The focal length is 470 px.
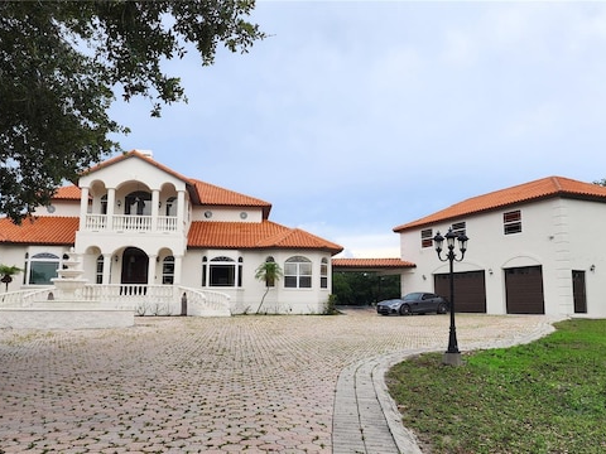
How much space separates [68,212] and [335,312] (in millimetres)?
16620

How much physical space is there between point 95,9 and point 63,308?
13.0 metres

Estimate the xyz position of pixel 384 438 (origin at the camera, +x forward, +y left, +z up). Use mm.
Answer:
(4879, -843, -2194)

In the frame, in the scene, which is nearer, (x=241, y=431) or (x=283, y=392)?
(x=241, y=431)

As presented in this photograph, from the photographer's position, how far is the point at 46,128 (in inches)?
326

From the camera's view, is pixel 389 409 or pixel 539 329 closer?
pixel 389 409

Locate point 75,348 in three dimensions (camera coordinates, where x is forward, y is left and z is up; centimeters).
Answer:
(1146, 560, -300)

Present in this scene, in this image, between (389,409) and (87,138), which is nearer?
(389,409)

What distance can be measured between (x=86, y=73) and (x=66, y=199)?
21.9 meters

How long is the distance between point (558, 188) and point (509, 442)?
2027 centimetres

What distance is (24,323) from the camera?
16460 millimetres

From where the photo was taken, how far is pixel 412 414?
234 inches

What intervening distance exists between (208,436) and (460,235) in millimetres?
7503

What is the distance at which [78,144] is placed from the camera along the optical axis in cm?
852

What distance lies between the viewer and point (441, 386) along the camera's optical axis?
7460 mm

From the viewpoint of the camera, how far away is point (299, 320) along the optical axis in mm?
20218

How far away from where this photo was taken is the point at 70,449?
4.38 metres

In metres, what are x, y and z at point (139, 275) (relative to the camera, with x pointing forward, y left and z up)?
(26.05, 9.12, -2.71)

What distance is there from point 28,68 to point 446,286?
25.6 metres

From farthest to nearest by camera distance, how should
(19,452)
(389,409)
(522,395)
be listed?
(522,395) > (389,409) > (19,452)

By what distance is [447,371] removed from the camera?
866 centimetres

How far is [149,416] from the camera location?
5.48 meters

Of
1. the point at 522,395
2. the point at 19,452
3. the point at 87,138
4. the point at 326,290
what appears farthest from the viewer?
the point at 326,290
